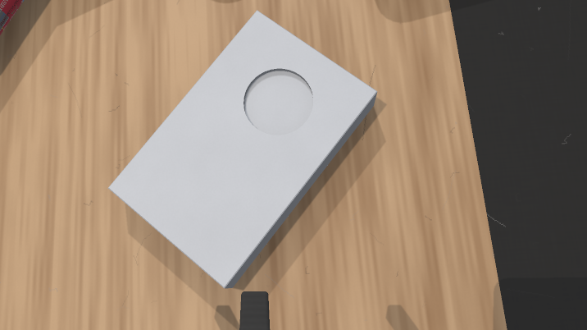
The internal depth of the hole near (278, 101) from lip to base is 0.3 cm.
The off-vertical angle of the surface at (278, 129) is 90°.
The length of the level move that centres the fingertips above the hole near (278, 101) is 10.1 cm.
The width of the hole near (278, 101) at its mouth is 3.7 cm.
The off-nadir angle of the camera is 12°.
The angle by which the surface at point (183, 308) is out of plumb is 90°.
